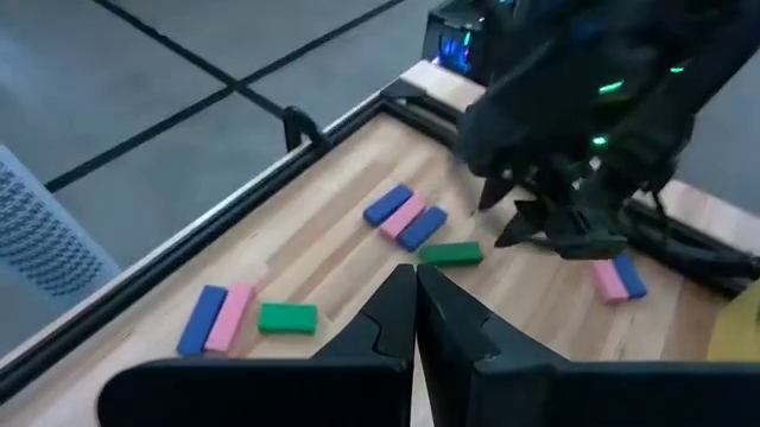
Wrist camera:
1. With image rows numbered from the top starting at zero, is the row number of the small blue block @ (x=378, y=212) smaller than that of the green block @ (x=283, y=318)?
Yes
2. Cropping in from just one edge, from which edge, top or bottom, would the green block @ (x=283, y=318) survive longer than the small blue block @ (x=378, y=212)?
Top
